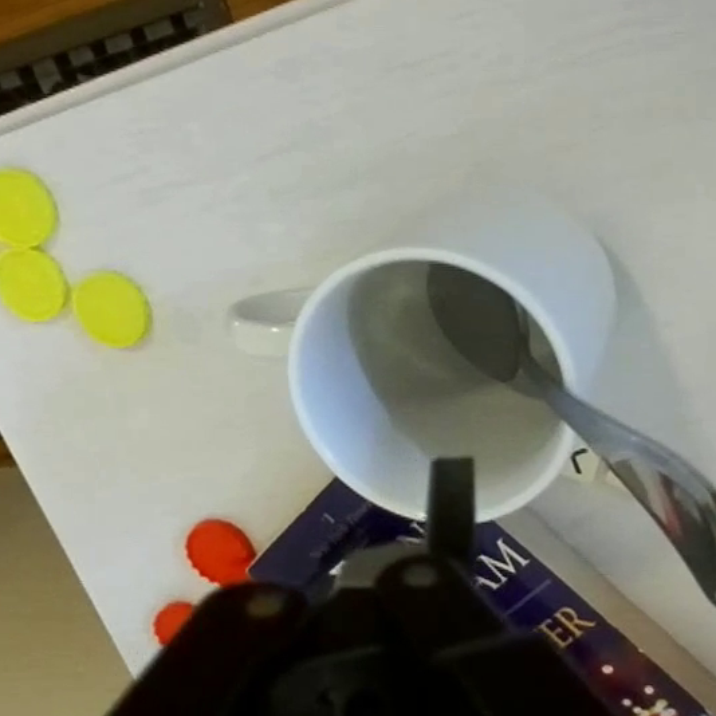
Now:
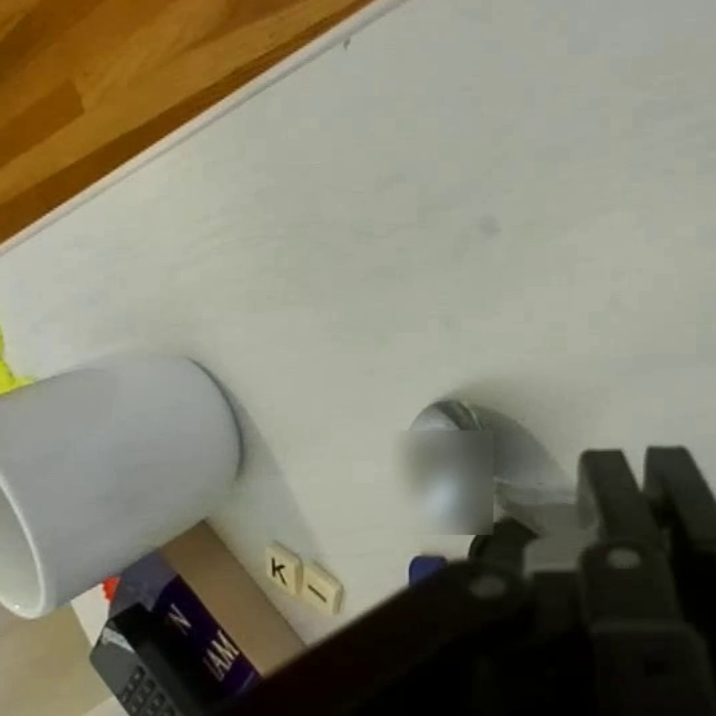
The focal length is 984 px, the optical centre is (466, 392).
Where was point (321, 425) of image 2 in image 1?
[712, 264]
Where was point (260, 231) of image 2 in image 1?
[696, 24]
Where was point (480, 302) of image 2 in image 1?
out of view
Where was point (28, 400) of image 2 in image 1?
[447, 227]
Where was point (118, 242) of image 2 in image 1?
[391, 57]
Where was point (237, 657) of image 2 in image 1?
[522, 567]
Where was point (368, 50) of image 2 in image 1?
out of view
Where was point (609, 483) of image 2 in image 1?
on the gripper
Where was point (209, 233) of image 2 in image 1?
[591, 34]
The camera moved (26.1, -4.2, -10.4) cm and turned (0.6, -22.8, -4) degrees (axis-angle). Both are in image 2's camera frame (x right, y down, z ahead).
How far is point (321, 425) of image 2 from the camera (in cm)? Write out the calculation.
Match in image 1: (712, 264)
Lens distortion: small
Corrected for the turn = (712, 264) rotated by (-0.6, 22.8, 4) degrees = (1213, 285)
Disparity in x = 1213 − 321 = 892 px
Pixels from centre = 1213 − 466 = 747 px
Depth = (focal length × move right − pixels from centre × move ahead) / disparity = (984 × 26.1 − 747 × (-10.4)) / 892 = (25682.4 − (-7768.8)) / 892 = 33451.2 / 892 = 37.5 cm
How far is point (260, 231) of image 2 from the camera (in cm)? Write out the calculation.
Match in image 1: (696, 24)
Lens distortion: small
Corrected for the turn = (696, 24) rotated by (-0.6, 22.8, 4) degrees = (1210, -4)
Disparity in x = 1210 − 260 = 950 px
Pixels from centre = 1210 − 466 = 744 px
Depth = (focal length × move right − pixels from centre × move ahead) / disparity = (984 × 26.1 − 744 × (-10.4)) / 950 = (25682.4 − (-7737.6)) / 950 = 33420 / 950 = 35.2 cm
